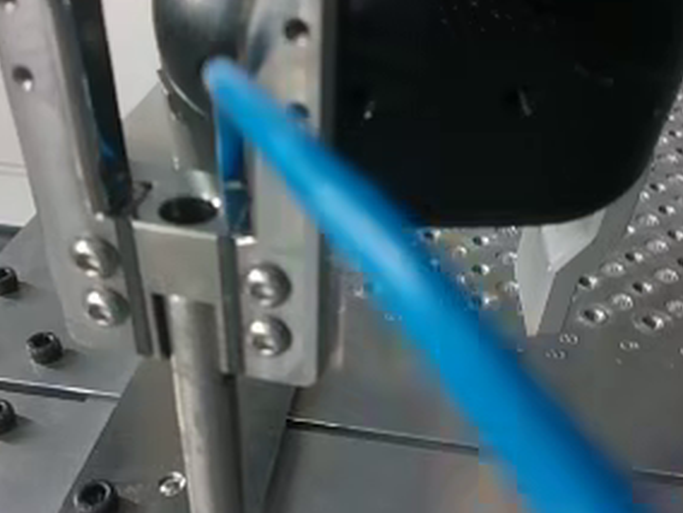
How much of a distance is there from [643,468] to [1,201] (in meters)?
1.592

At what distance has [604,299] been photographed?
270mm

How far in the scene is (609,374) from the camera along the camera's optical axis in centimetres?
23.7

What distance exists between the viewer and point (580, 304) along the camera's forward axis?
0.266 m

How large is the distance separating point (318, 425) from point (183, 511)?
0.159 feet

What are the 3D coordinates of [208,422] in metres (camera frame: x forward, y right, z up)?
(0.089, -0.016, -0.020)

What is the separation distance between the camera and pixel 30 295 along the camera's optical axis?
0.260m

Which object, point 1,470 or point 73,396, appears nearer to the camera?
point 1,470

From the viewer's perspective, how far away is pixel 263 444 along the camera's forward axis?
0.204m

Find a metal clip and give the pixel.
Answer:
(198, 246)

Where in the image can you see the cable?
(390, 278)

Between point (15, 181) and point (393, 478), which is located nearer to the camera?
point (393, 478)

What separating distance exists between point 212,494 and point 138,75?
4.868ft

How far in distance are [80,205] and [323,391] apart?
162 millimetres

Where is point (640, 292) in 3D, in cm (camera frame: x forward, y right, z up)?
(27.6, 11.3, -1.4)

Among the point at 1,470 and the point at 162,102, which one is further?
the point at 162,102

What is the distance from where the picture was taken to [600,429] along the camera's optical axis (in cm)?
21.8

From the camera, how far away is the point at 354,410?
0.725 feet

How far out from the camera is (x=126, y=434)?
20.5cm
